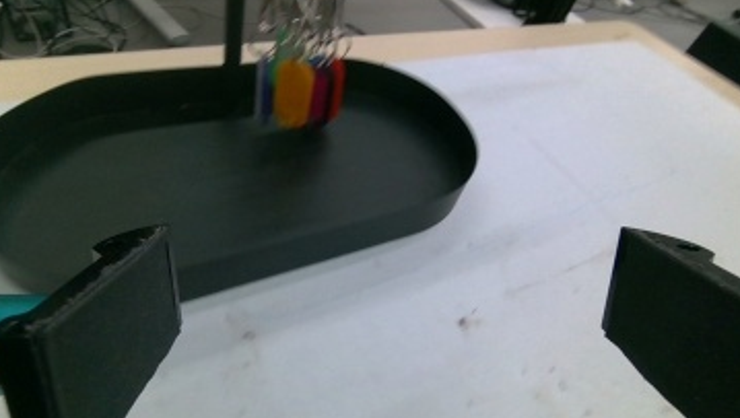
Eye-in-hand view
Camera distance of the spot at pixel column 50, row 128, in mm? The spot at pixel column 50, row 128 sits about 259 millimeters away.
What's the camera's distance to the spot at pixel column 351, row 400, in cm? Roughly 20.5 centimeters from the viewpoint.
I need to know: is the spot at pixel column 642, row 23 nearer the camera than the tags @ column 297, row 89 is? no
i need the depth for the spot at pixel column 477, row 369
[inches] Around 9.1 inches.
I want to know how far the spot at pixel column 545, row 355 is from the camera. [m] Approximately 0.247 meters.
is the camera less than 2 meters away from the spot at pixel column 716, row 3 no
